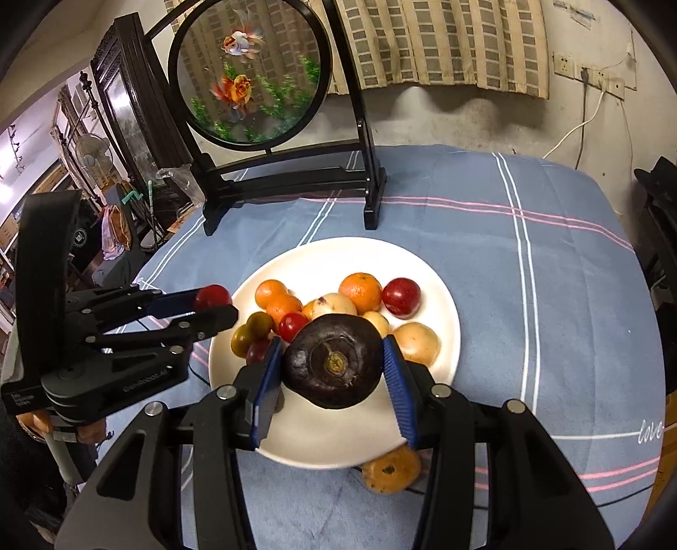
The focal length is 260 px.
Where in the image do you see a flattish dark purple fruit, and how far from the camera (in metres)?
(332, 366), 0.108 metres

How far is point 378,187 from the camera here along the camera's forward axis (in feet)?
1.31

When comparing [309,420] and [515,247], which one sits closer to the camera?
[309,420]

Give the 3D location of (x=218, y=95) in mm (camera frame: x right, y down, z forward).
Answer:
(-194, -301, 323)

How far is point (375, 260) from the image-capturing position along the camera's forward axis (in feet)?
0.98

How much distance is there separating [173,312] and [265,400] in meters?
0.14

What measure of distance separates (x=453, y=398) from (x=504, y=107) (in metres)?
1.01

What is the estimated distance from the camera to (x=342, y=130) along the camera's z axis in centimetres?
96.0

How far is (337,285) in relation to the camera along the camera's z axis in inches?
12.05

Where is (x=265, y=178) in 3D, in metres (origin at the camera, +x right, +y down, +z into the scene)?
(-0.132, -0.184, 0.453)

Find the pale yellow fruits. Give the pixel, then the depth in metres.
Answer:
[417,343], 0.205 metres

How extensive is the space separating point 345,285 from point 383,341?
0.14 meters

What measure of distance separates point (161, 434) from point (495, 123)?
1.08 metres

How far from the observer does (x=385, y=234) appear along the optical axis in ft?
1.18

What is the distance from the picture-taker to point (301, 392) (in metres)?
0.11

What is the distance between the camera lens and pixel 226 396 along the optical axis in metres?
0.07

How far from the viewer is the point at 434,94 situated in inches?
28.25

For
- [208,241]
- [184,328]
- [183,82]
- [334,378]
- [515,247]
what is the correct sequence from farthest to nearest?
[208,241], [183,82], [515,247], [184,328], [334,378]

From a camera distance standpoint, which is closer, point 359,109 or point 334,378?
point 334,378
